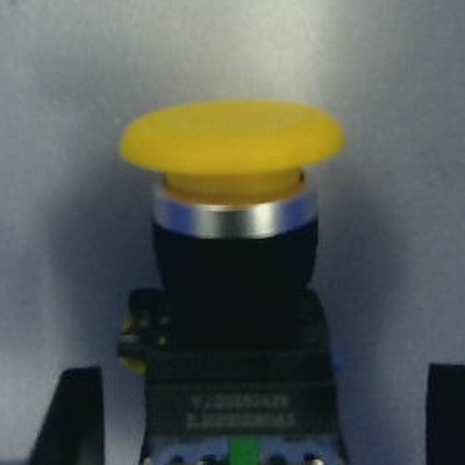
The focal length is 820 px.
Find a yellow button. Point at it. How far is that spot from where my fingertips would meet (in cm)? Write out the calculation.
Where the fingertips would meet: at (263, 407), depth ≈ 16.0 cm
Yellow button: at (228, 150), depth ≈ 13.6 cm
Forward = object depth - fingertip depth = 13.6 - 16.0 = -2.4 cm
Right of the fingertips ≈ -0.8 cm
Down from the fingertips ≈ -5.2 cm
Straight-line distance = √(forward² + right² + down²) = √((-2.4)² + (-0.8)² + (-5.2)²) = 5.8 cm
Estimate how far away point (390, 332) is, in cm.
17.0
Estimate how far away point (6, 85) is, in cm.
16.4
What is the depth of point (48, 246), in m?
0.169
